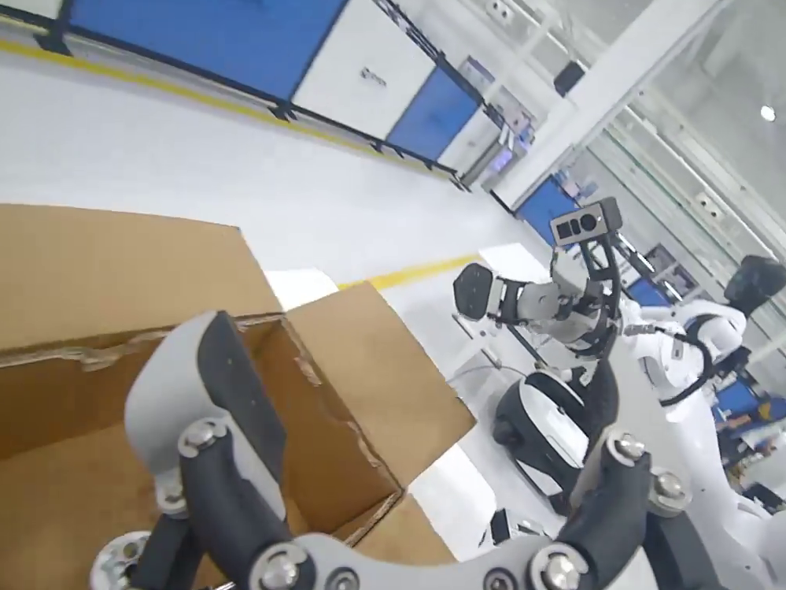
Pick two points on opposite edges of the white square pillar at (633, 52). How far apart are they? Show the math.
Physical size ~ 79.4 cm
Edges: (616, 37), (656, 72)
Apparent size = sqrt((656 - 616)**2 + (72 - 37)**2) = 53 px
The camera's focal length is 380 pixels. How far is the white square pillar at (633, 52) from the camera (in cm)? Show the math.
Distance = focal length * physical size / apparent size = 380 * 79.4 / 53 = 569.3 cm
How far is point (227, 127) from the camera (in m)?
2.196
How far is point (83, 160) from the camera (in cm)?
134.3
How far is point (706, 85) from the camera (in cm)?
661.4
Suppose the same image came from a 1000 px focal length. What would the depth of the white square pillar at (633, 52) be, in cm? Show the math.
Distance = focal length * physical size / apparent size = 1000 * 79.4 / 53 = 1498.1 cm
